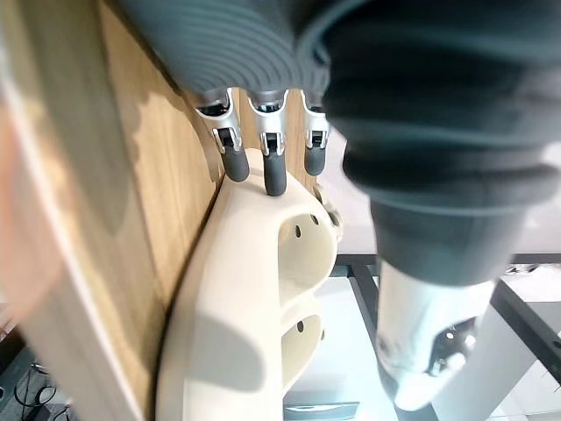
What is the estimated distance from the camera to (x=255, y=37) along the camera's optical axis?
0.061m

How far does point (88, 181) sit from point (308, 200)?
11.4cm

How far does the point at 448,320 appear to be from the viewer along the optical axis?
64 millimetres

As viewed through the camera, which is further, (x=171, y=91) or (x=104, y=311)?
(x=171, y=91)

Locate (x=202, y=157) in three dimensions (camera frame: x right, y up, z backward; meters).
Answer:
(-0.039, 0.027, -0.120)

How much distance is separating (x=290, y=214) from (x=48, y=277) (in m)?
0.098

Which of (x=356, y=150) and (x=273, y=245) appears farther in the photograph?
(x=273, y=245)

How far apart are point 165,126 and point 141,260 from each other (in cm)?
4.4

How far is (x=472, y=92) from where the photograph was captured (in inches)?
1.79

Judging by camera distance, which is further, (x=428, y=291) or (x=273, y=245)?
(x=273, y=245)

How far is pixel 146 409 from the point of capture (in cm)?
6.8

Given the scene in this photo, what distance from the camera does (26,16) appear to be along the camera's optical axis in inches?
0.87

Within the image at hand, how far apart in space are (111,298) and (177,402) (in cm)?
3.5

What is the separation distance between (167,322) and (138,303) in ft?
0.071

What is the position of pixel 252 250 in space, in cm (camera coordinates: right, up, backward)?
(-1.4, -1.3, -10.4)

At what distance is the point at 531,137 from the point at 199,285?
0.094 metres

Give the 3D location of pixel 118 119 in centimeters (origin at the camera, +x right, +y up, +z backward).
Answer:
(-3.9, 2.2, -6.0)

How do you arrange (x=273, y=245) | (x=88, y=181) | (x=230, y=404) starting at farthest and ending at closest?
(x=273, y=245) > (x=230, y=404) > (x=88, y=181)

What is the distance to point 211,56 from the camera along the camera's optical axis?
6.9 centimetres

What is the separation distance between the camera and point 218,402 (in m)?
0.074

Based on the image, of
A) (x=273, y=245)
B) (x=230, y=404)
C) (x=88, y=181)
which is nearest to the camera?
(x=88, y=181)

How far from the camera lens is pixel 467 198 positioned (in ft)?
0.162

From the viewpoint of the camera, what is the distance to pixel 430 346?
0.070m
